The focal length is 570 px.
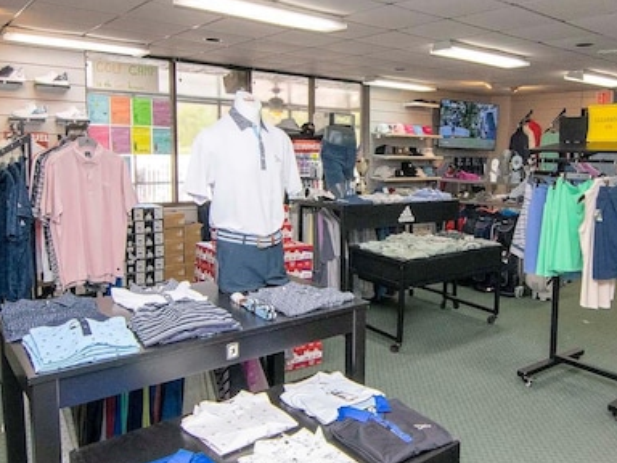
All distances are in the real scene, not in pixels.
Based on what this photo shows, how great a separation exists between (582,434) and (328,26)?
11.8 ft

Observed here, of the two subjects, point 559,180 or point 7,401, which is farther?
point 559,180

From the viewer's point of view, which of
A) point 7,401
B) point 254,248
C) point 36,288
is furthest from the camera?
point 36,288

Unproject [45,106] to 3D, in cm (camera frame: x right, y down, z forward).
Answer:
(-261, -126, 613)

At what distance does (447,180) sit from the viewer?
859 centimetres

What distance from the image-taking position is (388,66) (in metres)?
6.99

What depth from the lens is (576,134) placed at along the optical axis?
3.79 metres

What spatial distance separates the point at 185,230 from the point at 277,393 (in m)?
4.56

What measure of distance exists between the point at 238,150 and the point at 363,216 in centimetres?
255

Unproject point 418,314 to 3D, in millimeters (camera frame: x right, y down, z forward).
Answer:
(1126, 838, 5716)

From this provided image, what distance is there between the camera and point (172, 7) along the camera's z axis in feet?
14.5

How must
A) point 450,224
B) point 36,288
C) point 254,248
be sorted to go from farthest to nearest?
point 450,224 > point 36,288 > point 254,248

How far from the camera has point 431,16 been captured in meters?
4.34

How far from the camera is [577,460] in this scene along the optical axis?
301cm

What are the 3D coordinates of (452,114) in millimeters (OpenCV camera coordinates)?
(2384, -1925, 9157)

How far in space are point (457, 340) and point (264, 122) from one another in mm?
2799

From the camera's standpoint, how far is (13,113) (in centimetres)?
590

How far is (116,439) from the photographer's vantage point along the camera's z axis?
198 cm

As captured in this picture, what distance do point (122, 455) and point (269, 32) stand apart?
4178mm

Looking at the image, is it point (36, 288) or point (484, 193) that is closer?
point (36, 288)

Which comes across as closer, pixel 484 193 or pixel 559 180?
pixel 559 180

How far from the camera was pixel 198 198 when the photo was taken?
10.3 ft

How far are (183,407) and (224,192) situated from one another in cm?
109
